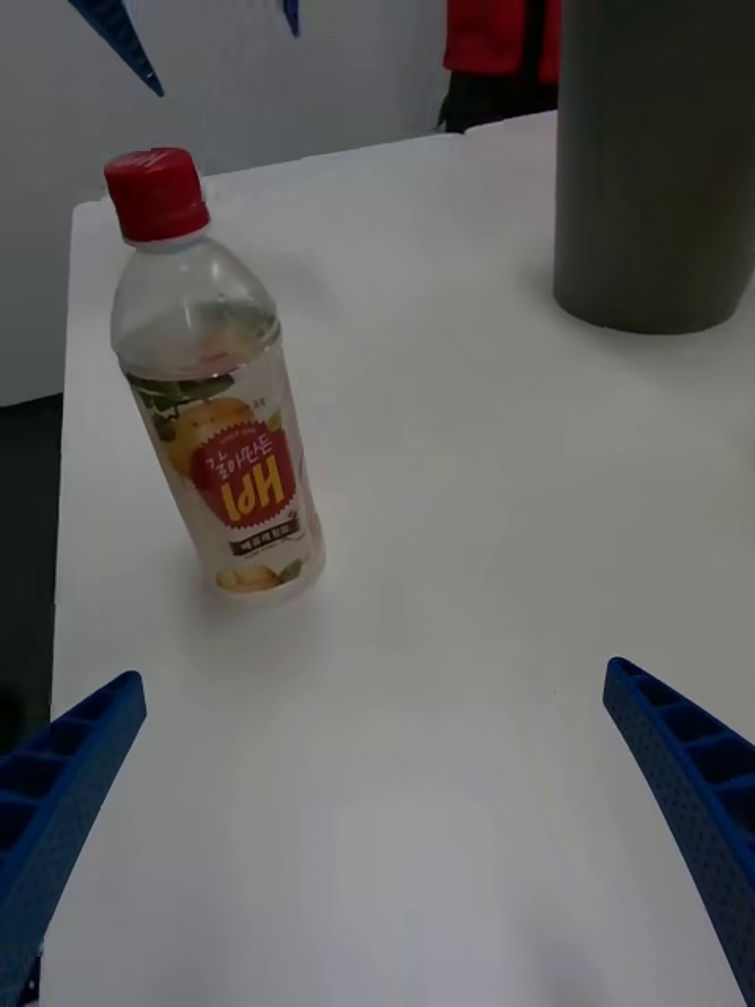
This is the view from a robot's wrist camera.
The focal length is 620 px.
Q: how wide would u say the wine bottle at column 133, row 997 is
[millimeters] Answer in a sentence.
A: The camera can't see the wine bottle from here.
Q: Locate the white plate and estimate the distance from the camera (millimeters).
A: I don't see the white plate anywhere in the frame.
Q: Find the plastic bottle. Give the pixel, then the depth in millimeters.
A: column 241, row 472, 265 millimeters
